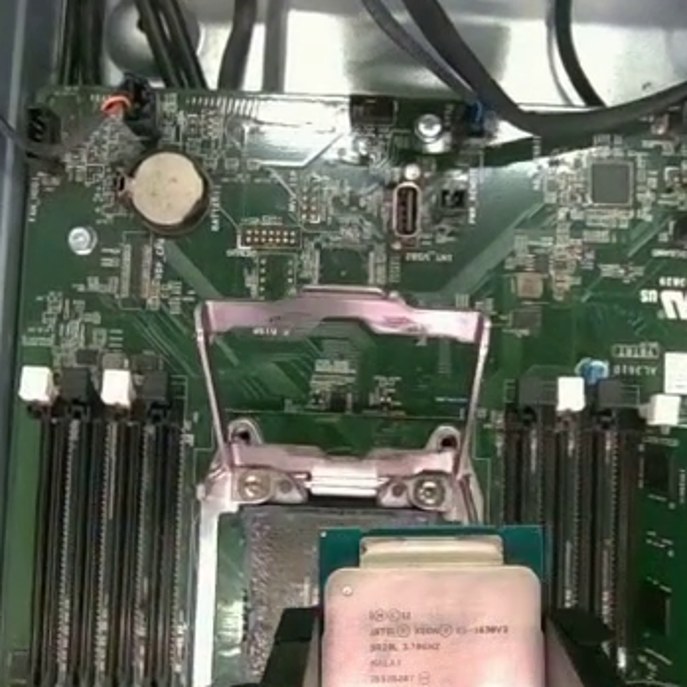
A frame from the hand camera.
Looking at the round coin battery near 170,194, how wide is it, in inches? Roughly is fine. Digits only. 1
What is the depth value of the cpu cover near 376,312, in inches? Roughly is fine. Digits only. 8
Can you tell how far the round coin battery near 170,194 is from the camera, in inches? Roughly is fine. Digits only. 8
Now find how far the cpu cover near 376,312 is from the green board near 648,253. Answer in inches. Roughly is fine. Digits only. 3
Camera distance of the green board near 648,253, in inches? Roughly is fine. Digits only. 9
